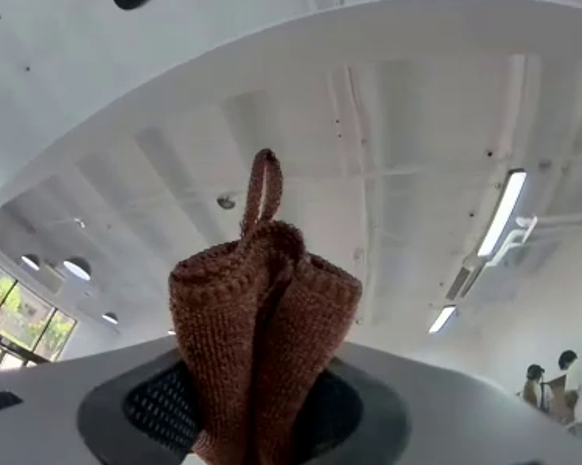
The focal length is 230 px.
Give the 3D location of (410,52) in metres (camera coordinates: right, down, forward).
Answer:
(0.475, -0.654, 0.721)

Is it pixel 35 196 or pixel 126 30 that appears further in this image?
pixel 35 196

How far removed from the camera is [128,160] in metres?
2.918

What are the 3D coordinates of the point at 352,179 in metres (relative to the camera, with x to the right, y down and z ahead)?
(0.760, -0.634, 2.853)

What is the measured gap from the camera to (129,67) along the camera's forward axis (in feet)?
6.111

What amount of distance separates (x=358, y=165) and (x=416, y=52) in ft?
6.538

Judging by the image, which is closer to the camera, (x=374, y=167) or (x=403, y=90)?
(x=403, y=90)

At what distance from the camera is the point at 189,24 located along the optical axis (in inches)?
62.73

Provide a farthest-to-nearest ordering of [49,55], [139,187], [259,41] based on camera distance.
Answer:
1. [139,187]
2. [49,55]
3. [259,41]

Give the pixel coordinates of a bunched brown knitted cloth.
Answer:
(262, 325)

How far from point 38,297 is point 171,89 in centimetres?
924.8

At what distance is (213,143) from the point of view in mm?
2662

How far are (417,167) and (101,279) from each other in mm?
8414

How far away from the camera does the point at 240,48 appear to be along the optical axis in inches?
30.01

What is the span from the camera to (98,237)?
4.565 m

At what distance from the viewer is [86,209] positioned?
380.5 cm

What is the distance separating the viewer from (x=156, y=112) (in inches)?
38.76

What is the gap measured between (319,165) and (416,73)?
1403 mm
